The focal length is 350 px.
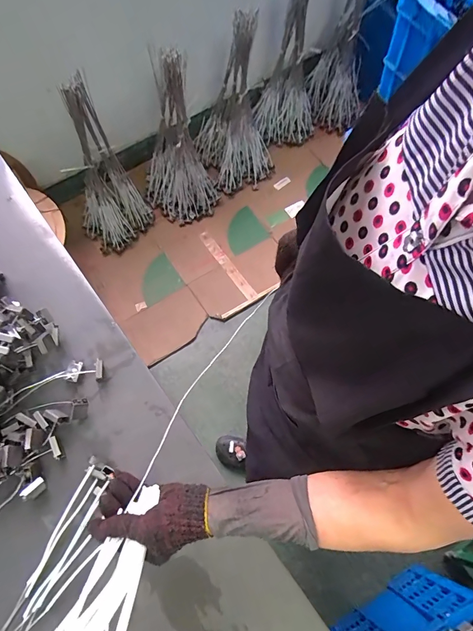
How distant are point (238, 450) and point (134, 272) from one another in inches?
34.49

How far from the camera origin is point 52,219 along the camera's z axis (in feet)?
4.05

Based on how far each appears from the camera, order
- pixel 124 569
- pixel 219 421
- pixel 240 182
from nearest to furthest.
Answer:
1. pixel 124 569
2. pixel 219 421
3. pixel 240 182

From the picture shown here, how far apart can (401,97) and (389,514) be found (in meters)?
0.35

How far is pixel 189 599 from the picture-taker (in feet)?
1.49

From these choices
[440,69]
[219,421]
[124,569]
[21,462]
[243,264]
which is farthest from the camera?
[243,264]

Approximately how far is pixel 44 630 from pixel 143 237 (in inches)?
56.41

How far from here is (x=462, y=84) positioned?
0.767 feet

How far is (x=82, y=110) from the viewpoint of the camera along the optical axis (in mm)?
1203

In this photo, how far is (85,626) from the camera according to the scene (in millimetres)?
298

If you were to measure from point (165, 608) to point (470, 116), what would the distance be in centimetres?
62.4

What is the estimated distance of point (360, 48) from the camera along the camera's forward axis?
162.5cm

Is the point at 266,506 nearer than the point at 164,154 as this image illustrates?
Yes

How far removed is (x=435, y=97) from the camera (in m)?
0.25

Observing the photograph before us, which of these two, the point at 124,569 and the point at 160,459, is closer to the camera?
the point at 124,569

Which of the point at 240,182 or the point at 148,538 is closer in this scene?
the point at 148,538

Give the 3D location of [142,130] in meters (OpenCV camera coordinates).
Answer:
(-0.425, -0.769, 1.593)

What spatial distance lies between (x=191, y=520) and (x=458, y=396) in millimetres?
307

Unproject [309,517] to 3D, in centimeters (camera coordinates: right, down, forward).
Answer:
(7.5, 22.0, 35.3)

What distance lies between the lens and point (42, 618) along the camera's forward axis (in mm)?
413

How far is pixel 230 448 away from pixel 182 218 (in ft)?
3.43

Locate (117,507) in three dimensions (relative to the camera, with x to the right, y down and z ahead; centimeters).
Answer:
(-15.9, 25.3, 40.7)

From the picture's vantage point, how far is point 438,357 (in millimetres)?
227
